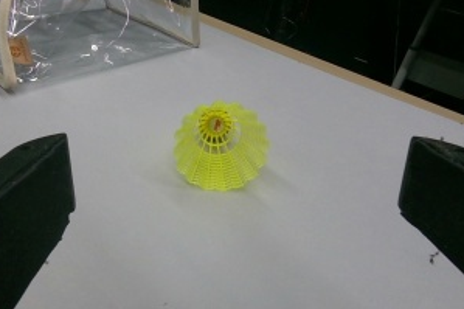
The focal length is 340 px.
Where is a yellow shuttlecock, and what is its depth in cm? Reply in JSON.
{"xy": [222, 145], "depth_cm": 27.2}
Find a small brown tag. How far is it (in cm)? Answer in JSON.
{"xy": [19, 45], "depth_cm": 32.7}
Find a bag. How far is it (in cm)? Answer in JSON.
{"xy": [81, 8], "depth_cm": 42.6}
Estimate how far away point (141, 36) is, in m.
0.464
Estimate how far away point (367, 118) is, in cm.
35.3
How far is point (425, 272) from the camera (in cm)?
20.6
